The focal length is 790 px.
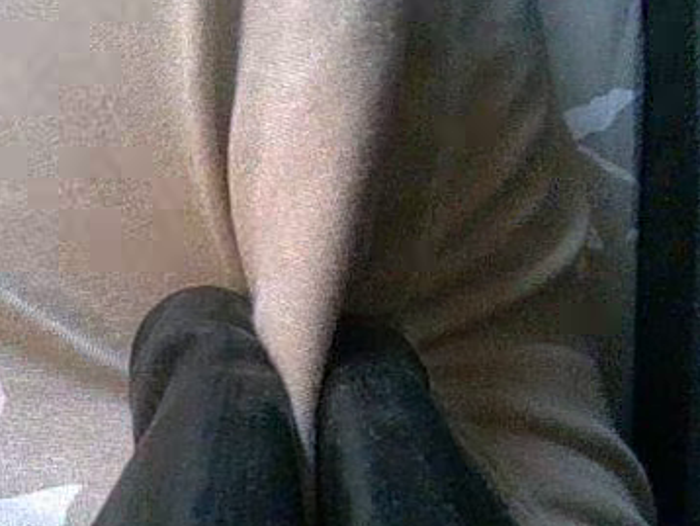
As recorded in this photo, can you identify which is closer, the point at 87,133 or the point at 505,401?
the point at 87,133

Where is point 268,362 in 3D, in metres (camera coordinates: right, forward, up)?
(-0.008, 0.074, -0.010)

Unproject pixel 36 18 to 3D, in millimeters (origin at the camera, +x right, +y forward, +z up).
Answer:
(-41, 98, 32)

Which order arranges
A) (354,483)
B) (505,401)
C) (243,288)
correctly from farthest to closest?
(505,401)
(243,288)
(354,483)

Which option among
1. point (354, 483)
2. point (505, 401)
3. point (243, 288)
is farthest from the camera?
point (505, 401)

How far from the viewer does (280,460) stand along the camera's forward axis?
64 millimetres

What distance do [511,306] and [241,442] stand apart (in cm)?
9.1

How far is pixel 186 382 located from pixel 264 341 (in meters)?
0.010

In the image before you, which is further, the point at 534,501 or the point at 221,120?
the point at 534,501

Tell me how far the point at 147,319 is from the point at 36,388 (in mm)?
34

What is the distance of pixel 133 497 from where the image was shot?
0.060 meters

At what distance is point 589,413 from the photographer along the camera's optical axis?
6.43 inches

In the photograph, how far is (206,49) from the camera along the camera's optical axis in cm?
9.5

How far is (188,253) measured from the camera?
0.333 ft

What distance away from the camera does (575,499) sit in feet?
0.500

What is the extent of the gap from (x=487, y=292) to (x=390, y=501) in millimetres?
81

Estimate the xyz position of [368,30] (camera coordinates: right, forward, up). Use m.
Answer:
(0.002, 0.083, 0.024)

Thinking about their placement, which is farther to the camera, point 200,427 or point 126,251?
point 126,251

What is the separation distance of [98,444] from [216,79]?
0.053 meters

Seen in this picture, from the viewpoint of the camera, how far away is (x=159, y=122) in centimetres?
9.9

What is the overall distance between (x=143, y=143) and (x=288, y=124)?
27mm

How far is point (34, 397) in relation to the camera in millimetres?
106

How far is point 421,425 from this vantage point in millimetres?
68
